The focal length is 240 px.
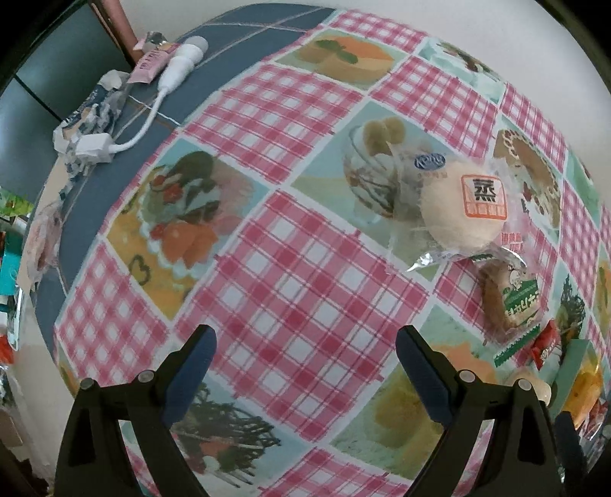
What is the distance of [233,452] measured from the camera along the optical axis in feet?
0.353

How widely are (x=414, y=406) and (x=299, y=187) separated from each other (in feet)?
0.497

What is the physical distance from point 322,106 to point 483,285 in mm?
173

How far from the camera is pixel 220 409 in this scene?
0.114 m

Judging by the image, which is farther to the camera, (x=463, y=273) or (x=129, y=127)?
(x=129, y=127)

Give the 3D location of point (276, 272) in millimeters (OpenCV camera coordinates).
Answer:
(-16, 5, 129)

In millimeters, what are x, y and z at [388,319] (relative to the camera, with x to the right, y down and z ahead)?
(46, 32, 121)

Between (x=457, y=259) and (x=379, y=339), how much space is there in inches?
2.79

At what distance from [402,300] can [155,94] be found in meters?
0.314

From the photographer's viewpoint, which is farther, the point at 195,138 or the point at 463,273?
the point at 195,138

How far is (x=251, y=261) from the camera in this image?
0.430ft

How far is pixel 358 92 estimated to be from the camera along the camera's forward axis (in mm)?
155

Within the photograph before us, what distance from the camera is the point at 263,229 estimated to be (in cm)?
13.4

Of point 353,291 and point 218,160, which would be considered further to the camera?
point 218,160

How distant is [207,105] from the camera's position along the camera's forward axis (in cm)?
16.1

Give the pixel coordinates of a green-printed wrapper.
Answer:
(512, 301)

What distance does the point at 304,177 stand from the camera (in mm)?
140

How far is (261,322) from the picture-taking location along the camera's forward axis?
124 mm
